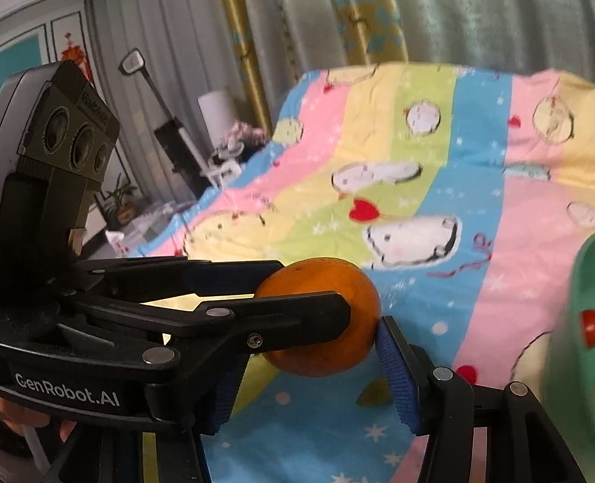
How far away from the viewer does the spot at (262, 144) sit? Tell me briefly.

83.7 cm.

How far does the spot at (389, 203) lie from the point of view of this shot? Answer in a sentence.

It's 37.2 cm away.

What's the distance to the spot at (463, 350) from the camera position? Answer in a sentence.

The camera is 16.9 cm from the spot at (463, 350).

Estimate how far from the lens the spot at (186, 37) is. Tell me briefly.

111.1 cm.

